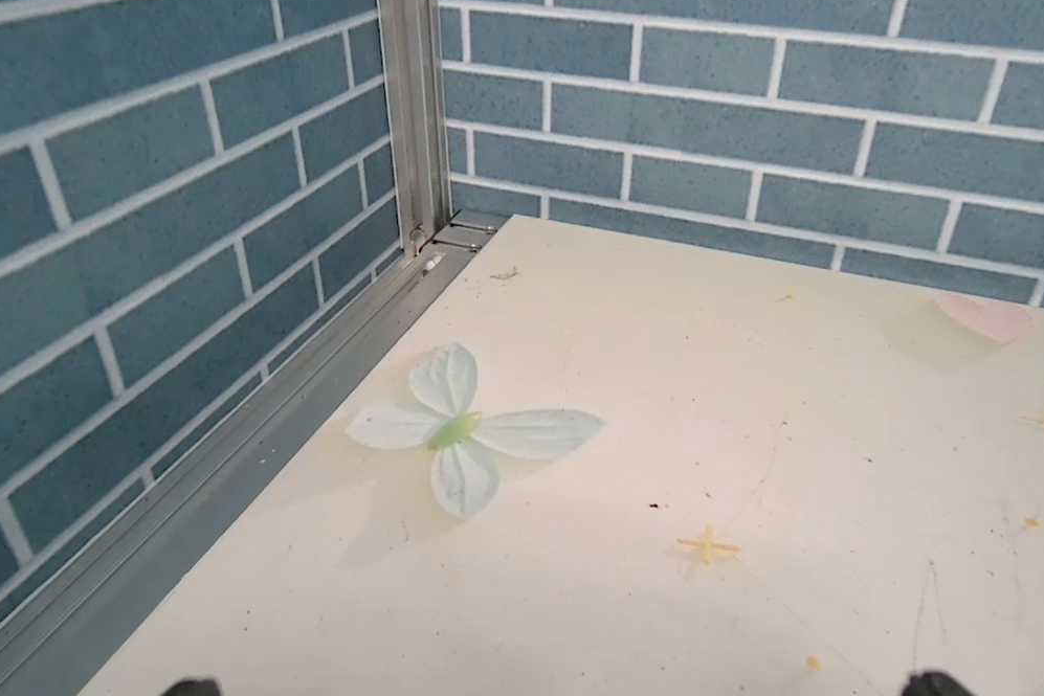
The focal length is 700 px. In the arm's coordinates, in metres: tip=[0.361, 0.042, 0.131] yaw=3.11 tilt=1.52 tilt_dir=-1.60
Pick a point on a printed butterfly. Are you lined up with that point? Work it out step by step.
Printed butterfly: at (474, 431)
Spot straight below the gripper: below the picture
Offset right in the picture: about -0.035 m
Offset up in the picture: about 0.195 m
Picture right, in the arm's axes = (cos(yaw), sin(yaw)) = (cos(3.11), sin(3.11)) = (-1.000, 0.032)
Picture up, in the arm's axes = (-sin(yaw), cos(yaw)) = (-0.032, -1.000)
Move = offset right * picture right + offset up * picture up = -0.035 * (-1.000, 0.032) + 0.195 * (-0.032, -1.000) = (0.029, -0.196) m
New position = tip + move = (0.361, 0.042) + (0.029, -0.196) = (0.390, -0.154) m
Distance to move = sqrt(0.029^2 + (-0.196)^2) = 0.198 m
Lined up (within 0.02 m)? 0.198 >= 0.02, so no
